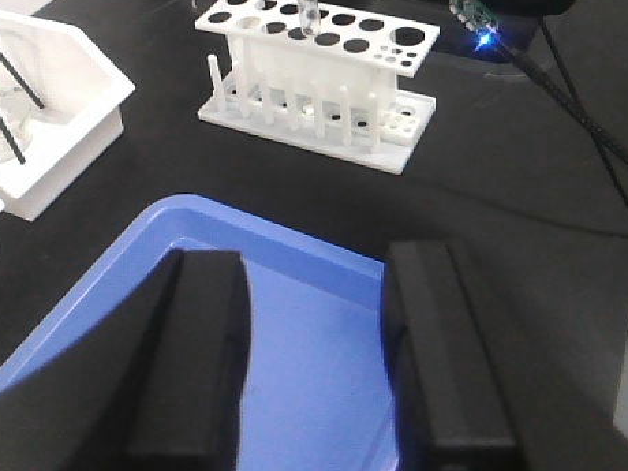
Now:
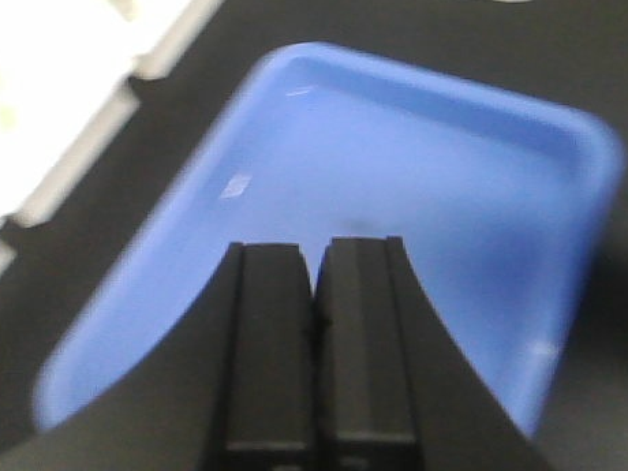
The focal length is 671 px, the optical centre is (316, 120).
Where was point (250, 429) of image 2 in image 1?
on the gripper
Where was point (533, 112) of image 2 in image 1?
hidden
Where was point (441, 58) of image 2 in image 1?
[321, 220]
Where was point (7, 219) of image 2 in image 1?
out of view
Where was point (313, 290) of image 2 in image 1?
on the gripper
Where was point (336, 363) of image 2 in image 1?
on the gripper
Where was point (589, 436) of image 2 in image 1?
out of view
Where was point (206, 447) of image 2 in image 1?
on the gripper
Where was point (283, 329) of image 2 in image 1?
on the gripper
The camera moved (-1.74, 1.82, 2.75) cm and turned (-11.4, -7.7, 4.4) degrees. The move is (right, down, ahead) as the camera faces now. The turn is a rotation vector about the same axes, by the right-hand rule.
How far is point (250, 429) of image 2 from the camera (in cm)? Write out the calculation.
Match in image 1: it moves with the camera, so can't triangulate
Estimated depth ≈ 7.5 cm
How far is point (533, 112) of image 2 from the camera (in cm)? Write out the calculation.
Match in image 1: hidden, so can't triangulate
Estimated depth ≈ 44.4 cm
